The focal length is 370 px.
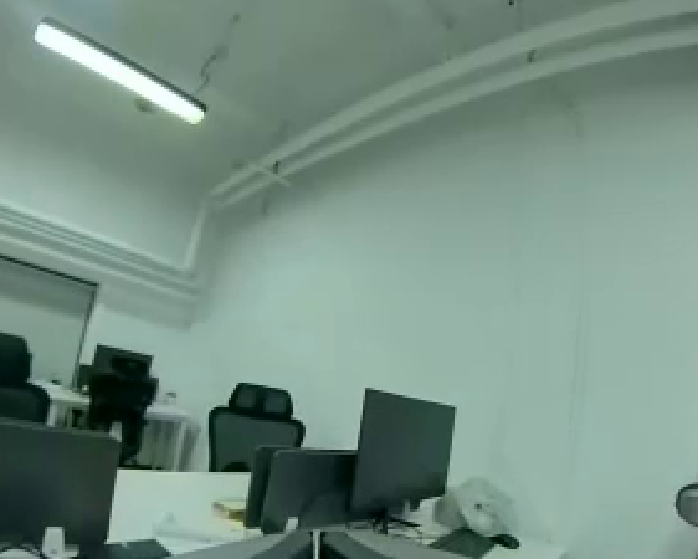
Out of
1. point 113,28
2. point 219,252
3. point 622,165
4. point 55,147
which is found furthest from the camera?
point 219,252

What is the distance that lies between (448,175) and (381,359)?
1.155m

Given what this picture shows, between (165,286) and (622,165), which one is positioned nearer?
(622,165)

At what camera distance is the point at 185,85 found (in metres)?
2.840

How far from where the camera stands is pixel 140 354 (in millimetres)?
3182

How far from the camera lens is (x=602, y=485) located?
1144 mm

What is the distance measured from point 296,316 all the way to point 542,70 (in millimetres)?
2096

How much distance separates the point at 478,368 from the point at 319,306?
121.6 cm

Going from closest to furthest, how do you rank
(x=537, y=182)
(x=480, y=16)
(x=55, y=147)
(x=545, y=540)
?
(x=545, y=540), (x=537, y=182), (x=480, y=16), (x=55, y=147)

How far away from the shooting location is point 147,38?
2375 mm

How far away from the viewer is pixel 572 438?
129.6cm

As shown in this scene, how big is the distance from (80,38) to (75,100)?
1.450 m

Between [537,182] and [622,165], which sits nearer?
[622,165]

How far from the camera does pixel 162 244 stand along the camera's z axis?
11.703 feet

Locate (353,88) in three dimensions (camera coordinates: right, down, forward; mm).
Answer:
(53, -1458, 2781)

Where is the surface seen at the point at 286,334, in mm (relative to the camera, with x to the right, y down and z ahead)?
(-454, 396, 2690)

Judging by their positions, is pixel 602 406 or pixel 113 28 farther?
pixel 113 28

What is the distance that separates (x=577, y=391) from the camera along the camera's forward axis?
4.457ft

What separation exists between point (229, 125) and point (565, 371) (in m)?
3.147

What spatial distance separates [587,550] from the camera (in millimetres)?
1063

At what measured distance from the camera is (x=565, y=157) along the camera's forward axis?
5.800 feet

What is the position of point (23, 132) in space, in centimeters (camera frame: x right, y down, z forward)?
(-280.2, -143.2, 260.3)

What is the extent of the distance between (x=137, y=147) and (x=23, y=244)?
4.722ft
